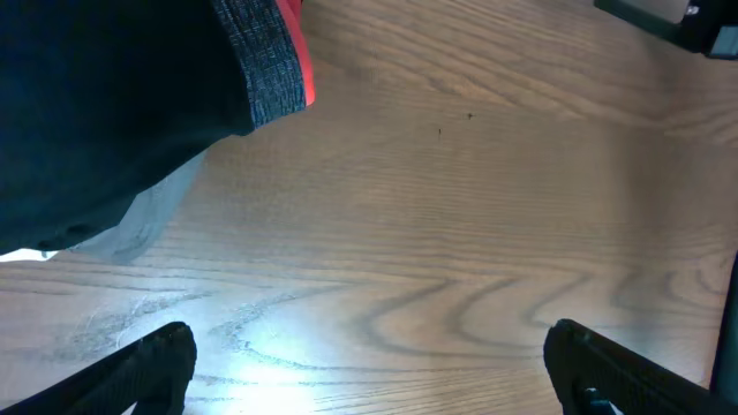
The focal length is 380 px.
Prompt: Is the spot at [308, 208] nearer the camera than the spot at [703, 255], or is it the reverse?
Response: the spot at [308, 208]

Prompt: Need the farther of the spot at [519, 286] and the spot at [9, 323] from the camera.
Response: the spot at [519, 286]

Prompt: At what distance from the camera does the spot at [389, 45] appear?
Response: 0.334 m

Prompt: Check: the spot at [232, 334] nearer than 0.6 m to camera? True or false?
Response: true

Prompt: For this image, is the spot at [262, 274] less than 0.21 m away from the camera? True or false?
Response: false

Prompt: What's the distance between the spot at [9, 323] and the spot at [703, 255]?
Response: 0.767 m

